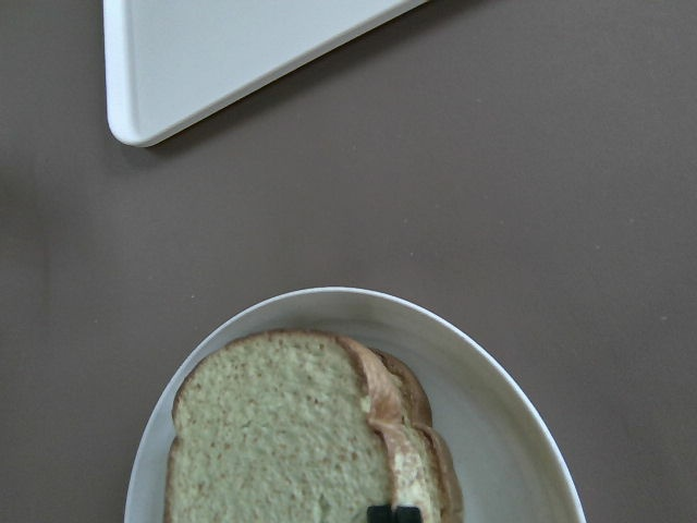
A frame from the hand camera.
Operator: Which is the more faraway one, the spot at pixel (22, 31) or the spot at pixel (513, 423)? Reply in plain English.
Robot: the spot at pixel (22, 31)
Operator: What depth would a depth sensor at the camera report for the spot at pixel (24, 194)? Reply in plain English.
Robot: Somewhere near 15 inches.
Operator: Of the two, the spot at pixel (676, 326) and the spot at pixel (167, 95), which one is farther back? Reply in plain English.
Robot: Looks like the spot at pixel (167, 95).
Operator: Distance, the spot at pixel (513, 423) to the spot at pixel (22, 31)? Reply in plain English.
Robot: It comes to 20 inches.
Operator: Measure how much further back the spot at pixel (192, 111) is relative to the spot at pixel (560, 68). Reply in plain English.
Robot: It's 3 inches farther away.
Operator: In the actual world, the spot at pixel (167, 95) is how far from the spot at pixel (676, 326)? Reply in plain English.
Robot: 12 inches
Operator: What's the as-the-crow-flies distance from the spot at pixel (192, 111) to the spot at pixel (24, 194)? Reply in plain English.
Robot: Straight line: 7 inches.
